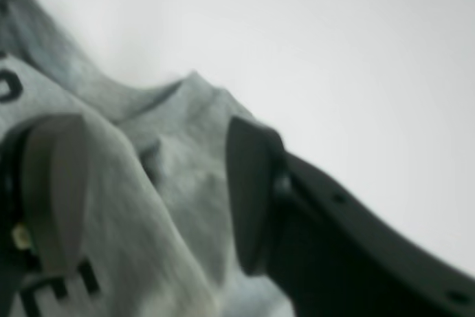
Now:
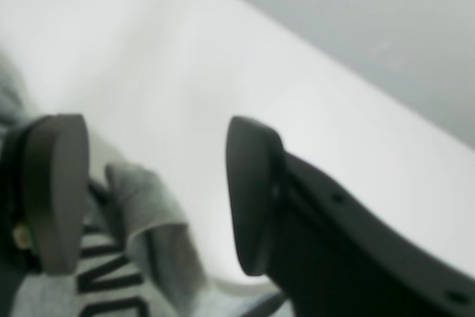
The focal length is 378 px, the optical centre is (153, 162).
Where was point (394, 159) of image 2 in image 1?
out of view
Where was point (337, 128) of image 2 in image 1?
out of view
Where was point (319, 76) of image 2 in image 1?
out of view
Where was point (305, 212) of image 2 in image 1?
on the gripper
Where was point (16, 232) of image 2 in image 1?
on the gripper
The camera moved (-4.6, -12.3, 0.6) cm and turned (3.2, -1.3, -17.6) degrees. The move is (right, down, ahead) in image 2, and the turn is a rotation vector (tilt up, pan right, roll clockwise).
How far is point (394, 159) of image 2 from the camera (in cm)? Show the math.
Match in image 1: out of view, so can't triangulate
Depth by eye ≈ 36.8 cm
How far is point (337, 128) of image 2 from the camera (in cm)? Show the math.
Match in image 1: out of view, so can't triangulate
Depth by eye ≈ 36.4 cm
